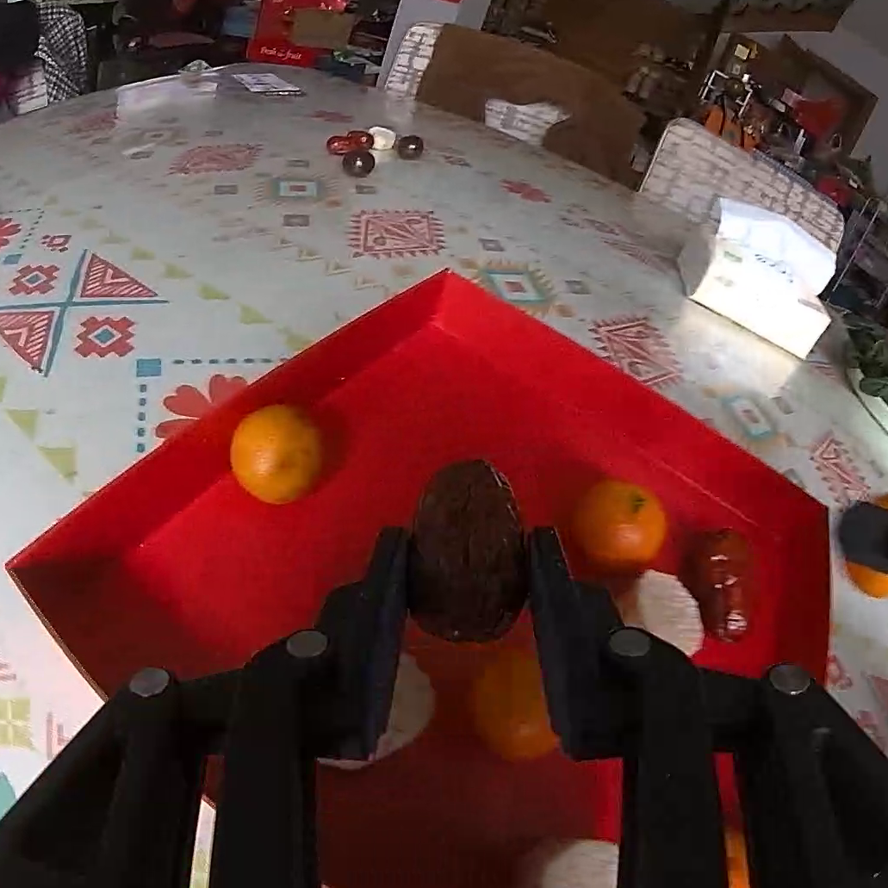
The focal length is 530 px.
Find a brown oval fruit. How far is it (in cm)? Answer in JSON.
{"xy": [468, 556], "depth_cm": 10.7}
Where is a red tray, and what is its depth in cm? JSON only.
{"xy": [333, 417], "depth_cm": 21.1}
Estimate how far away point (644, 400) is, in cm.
24.1
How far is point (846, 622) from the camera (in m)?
0.212
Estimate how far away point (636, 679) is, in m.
0.069
